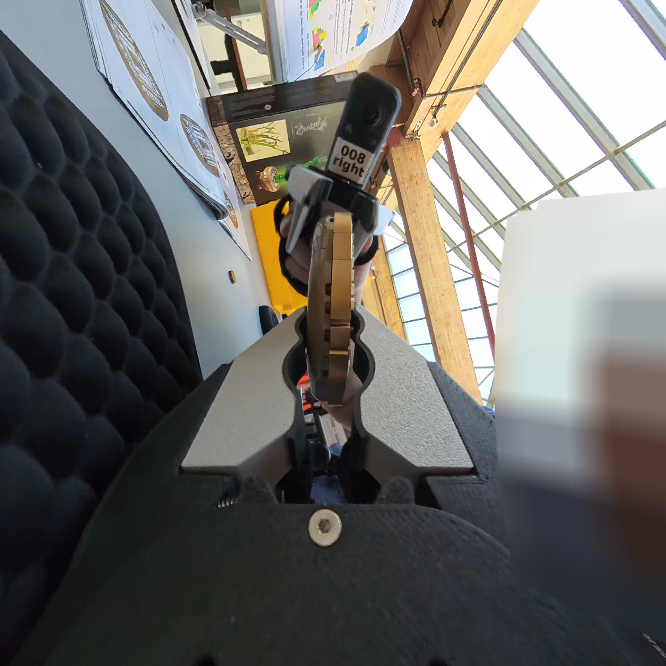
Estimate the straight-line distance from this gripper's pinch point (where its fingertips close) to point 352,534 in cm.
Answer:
11.5

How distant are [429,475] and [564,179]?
5910 millimetres

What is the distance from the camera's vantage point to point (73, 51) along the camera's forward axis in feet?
0.429

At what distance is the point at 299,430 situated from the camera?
7.5cm

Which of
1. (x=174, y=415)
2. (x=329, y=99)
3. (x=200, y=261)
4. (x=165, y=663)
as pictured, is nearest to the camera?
(x=165, y=663)

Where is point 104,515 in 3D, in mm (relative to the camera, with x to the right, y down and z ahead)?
(-46, 36, 56)

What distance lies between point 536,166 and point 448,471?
234.09 inches

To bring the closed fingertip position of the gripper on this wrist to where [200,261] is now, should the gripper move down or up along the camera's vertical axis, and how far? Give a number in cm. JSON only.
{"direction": "up", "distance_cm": 4.8}

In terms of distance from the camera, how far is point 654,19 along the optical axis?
268.7 cm

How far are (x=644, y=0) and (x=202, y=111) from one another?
492.1 cm

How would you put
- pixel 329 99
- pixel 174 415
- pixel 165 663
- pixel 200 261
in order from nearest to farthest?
pixel 165 663 < pixel 174 415 < pixel 200 261 < pixel 329 99

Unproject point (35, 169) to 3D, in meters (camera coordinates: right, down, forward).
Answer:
(-0.076, -0.042, 0.071)

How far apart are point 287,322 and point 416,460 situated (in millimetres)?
75

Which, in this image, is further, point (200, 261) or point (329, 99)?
point (329, 99)

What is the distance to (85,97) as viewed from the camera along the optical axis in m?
0.131

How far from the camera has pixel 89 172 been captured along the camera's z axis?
0.093m

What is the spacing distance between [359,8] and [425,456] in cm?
73.6

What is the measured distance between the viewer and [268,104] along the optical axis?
0.460m

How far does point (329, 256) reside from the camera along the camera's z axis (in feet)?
0.385

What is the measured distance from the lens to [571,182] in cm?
423.6

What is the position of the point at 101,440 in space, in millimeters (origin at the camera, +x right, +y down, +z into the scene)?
(-59, 27, 72)

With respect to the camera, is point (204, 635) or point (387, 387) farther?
point (387, 387)

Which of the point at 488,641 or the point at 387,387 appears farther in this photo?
the point at 387,387

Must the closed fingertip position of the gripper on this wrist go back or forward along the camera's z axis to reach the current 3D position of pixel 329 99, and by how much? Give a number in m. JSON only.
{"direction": "forward", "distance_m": 0.312}

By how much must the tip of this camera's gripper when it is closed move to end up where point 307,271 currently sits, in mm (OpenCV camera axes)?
(-23, -44, 109)

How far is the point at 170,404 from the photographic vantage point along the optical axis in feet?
0.350

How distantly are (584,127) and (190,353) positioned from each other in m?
5.456
